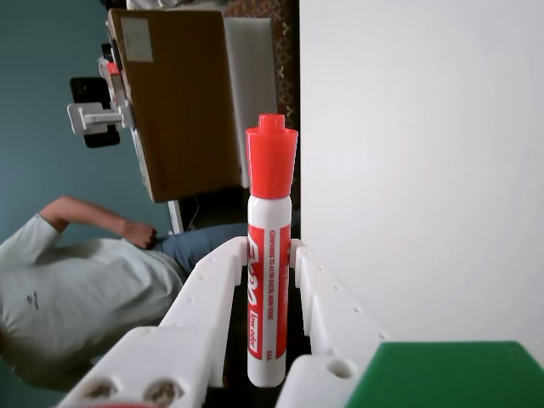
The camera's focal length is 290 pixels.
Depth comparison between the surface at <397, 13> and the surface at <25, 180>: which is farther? That would be the surface at <25, 180>.
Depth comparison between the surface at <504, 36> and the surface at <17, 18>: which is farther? That would be the surface at <17, 18>.
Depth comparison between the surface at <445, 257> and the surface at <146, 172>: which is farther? That would be the surface at <146, 172>.
